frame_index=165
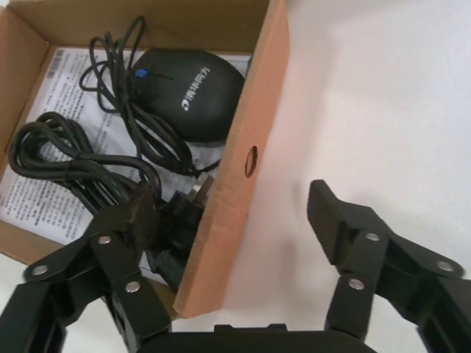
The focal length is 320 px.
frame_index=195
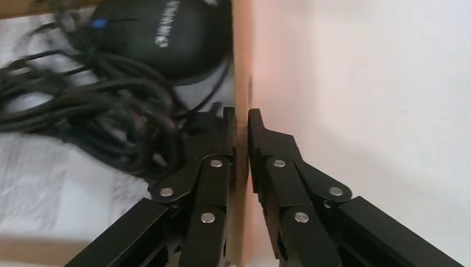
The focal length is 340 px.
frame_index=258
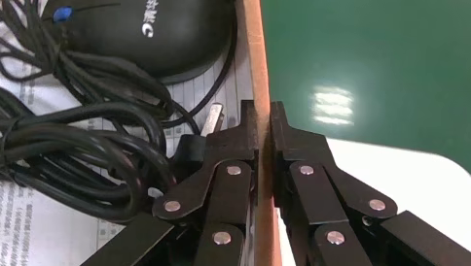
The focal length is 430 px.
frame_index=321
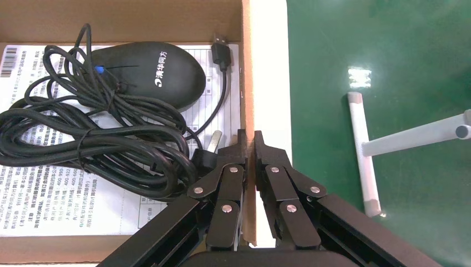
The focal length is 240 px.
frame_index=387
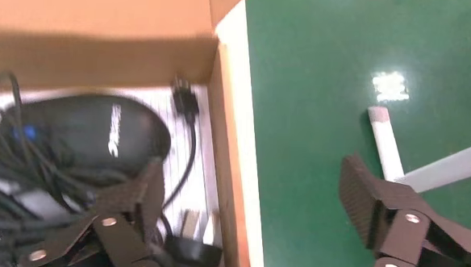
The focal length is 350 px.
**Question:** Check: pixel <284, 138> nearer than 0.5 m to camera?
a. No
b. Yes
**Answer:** a

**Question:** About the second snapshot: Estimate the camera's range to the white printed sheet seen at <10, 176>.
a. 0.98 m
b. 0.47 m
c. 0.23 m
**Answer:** c

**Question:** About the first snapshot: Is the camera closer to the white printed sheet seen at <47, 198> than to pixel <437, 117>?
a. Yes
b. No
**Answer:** b

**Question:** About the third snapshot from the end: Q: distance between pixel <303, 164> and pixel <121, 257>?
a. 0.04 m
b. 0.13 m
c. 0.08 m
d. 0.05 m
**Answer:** d

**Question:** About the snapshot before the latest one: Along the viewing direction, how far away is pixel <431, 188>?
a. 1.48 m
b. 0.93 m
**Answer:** b

